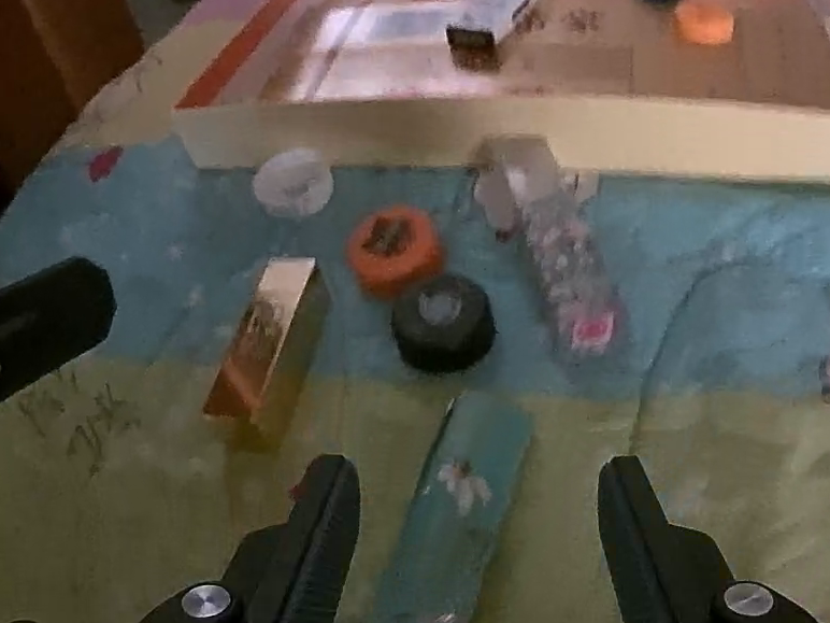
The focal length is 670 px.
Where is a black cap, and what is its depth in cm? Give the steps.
Location: (443, 320)
Opposite edges: (396, 341), (491, 307)
Size in pixels = √((491 - 396)² + (341 - 307)²) = 101 px
True size ≈ 2.9 cm
Distance from the camera = focal length · true size / size in pixels = 670 · 2.9 / 101 = 19.2 cm
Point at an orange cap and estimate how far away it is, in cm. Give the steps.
Location: (395, 250)
Opposite edges: (352, 273), (433, 228)
Size in pixels = √((433 - 352)² + (273 - 228)²) = 93 px
True size ≈ 2.9 cm
Distance from the camera = focal length · true size / size in pixels = 670 · 2.9 / 93 = 20.9 cm
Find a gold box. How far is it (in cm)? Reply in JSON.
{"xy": [268, 352], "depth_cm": 18.3}
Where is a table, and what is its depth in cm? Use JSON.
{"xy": [766, 425], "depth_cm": 16.4}
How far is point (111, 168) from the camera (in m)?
0.284
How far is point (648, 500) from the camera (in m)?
0.102
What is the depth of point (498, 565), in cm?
15.1
